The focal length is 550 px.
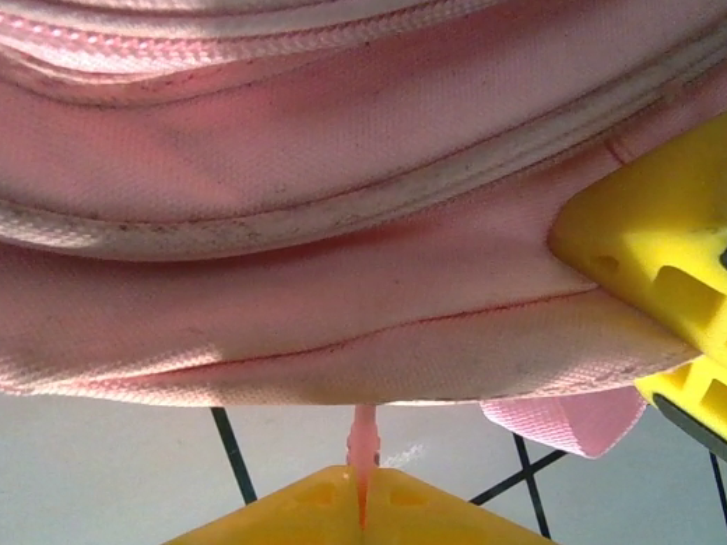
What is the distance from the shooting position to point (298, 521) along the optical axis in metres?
0.07

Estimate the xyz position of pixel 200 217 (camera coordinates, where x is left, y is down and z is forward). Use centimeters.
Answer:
(2.2, -0.8, 7.6)

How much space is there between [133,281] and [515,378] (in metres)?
0.06

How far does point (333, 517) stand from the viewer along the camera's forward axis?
0.236 ft

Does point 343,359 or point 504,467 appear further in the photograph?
point 504,467

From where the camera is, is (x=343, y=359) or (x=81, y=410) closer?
(x=343, y=359)

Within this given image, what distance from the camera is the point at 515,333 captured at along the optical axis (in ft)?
0.30

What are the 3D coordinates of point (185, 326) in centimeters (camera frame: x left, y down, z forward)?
(2.5, 0.8, 7.7)

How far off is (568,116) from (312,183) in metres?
0.04

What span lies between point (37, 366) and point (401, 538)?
5.1cm

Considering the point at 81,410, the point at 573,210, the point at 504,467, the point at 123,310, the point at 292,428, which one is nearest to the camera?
the point at 123,310

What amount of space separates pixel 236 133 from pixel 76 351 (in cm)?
3.6

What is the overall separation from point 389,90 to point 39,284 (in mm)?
56

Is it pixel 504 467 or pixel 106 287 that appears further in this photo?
pixel 504 467

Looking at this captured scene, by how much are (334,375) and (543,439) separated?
0.383ft

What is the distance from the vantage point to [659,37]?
96 mm

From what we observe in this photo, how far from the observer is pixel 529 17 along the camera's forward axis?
0.09m

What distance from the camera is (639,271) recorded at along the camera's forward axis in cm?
9.2

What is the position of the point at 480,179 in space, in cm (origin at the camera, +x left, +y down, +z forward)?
(-1.8, -1.5, 8.9)

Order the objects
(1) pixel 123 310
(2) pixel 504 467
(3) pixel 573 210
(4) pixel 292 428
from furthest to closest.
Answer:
(2) pixel 504 467 > (4) pixel 292 428 > (3) pixel 573 210 > (1) pixel 123 310

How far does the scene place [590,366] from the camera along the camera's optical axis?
9.1 centimetres

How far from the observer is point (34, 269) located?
0.07m

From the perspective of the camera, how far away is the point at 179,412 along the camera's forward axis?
0.16 meters
